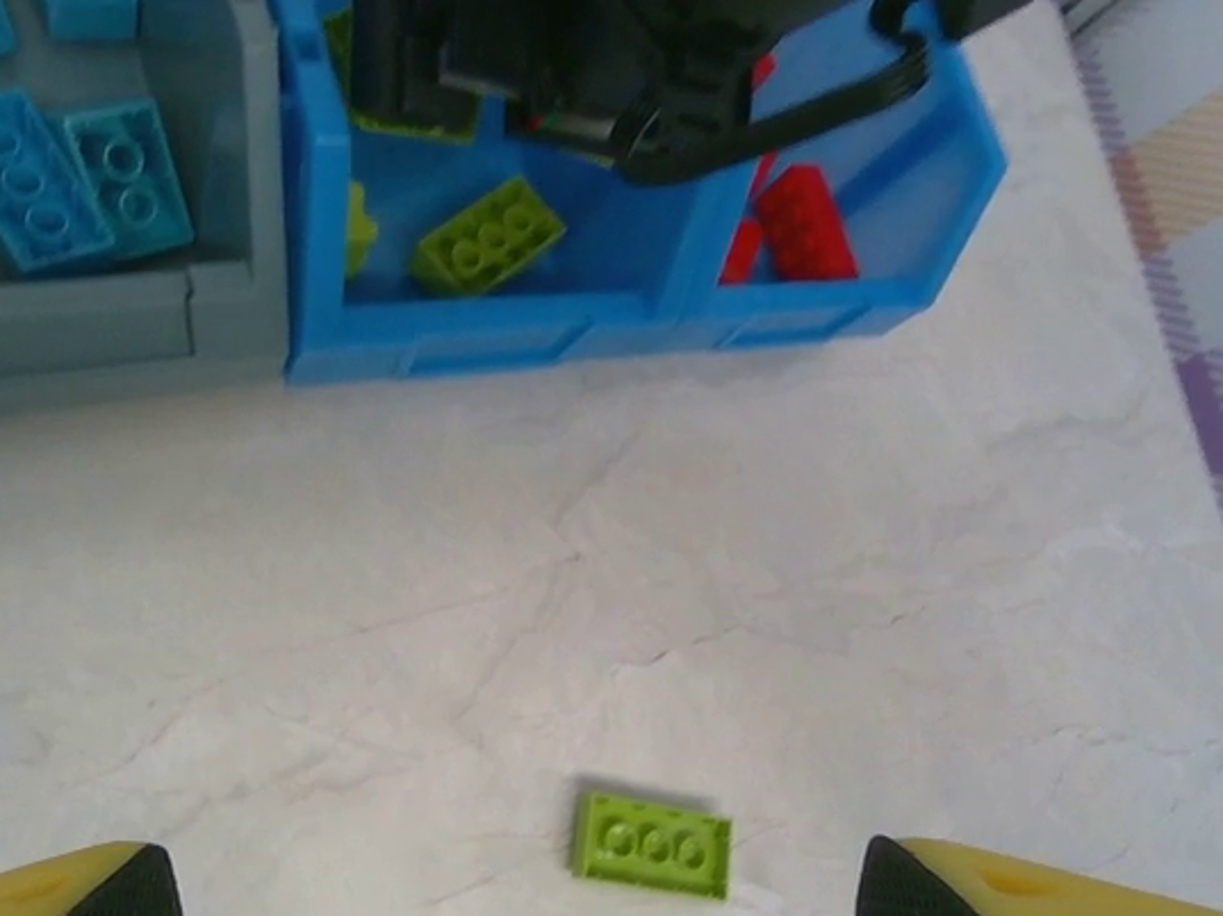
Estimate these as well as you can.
Would pushing the green lego at pixel column 647, row 844 to the right, as seen from the camera, move it toward the blue brick at pixel column 26, row 183?
a) no
b) yes
a
Suppose the picture is reflected across a vertical line. Would the green lego at pixel column 647, row 844 then sit to the right or left of the blue brick at pixel column 26, row 183?
a) left
b) right
a
